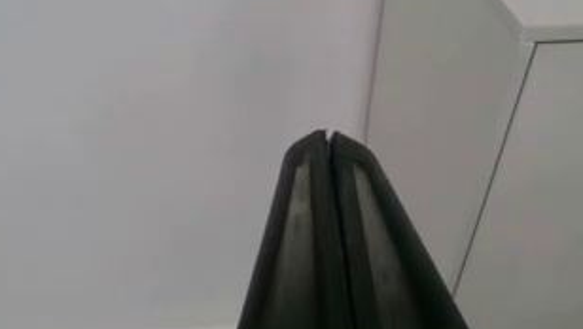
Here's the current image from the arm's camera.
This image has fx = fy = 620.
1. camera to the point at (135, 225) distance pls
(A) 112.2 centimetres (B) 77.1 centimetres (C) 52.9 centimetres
(B)
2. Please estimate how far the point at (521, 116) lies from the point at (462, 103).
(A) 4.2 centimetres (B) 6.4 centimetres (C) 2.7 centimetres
(B)
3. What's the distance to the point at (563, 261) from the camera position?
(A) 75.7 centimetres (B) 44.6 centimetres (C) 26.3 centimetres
(B)
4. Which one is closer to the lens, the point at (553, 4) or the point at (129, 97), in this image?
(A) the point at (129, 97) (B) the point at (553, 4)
(B)
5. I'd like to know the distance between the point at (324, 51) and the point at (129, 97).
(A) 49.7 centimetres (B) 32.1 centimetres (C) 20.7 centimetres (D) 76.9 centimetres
(C)
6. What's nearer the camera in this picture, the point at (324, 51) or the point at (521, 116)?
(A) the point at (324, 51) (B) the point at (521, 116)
(B)
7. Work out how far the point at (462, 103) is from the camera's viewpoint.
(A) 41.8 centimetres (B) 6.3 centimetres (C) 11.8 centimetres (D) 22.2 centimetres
(A)
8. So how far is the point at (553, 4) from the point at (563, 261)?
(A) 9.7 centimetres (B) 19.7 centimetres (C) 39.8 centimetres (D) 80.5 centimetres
(B)
